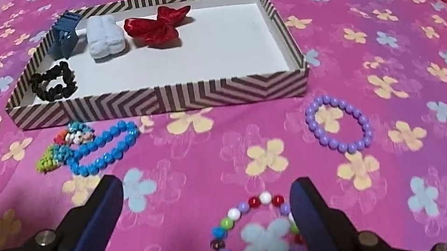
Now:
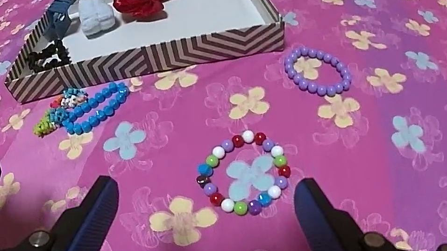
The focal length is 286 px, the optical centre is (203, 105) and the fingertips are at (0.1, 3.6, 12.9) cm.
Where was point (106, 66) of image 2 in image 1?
[115, 103]
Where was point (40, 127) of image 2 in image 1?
[43, 164]
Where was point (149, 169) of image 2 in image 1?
[159, 225]
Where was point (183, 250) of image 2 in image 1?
out of view
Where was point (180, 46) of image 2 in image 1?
[197, 89]
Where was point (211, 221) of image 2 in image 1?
out of view
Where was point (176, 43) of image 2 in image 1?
[193, 86]
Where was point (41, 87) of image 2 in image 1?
[44, 116]
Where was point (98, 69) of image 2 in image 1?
[107, 105]
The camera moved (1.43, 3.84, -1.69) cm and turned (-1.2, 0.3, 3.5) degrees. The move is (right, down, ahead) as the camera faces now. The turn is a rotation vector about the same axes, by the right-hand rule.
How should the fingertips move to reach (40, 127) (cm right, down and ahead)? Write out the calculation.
Match in image 1: (43, 164)
Lens distortion: too large to triangulate
Estimated depth ≈ 26.1 cm
Right of the camera ≈ -16.8 cm
Down from the camera ≈ 2.3 cm
Offset = (right, down, depth) − fingertips = (-16.8, 2.3, 26.1) − (0.1, 3.6, 12.9) = (-16.9, -1.3, 13.2) cm
Between the fingers? no
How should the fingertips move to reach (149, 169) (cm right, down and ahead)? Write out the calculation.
Match in image 1: (159, 225)
Lens distortion: too large to triangulate
Estimated depth ≈ 22.2 cm
Right of the camera ≈ -4.3 cm
Down from the camera ≈ 5.1 cm
Offset = (right, down, depth) − fingertips = (-4.3, 5.1, 22.2) − (0.1, 3.6, 12.9) = (-4.4, 1.5, 9.3) cm
Between the fingers? no
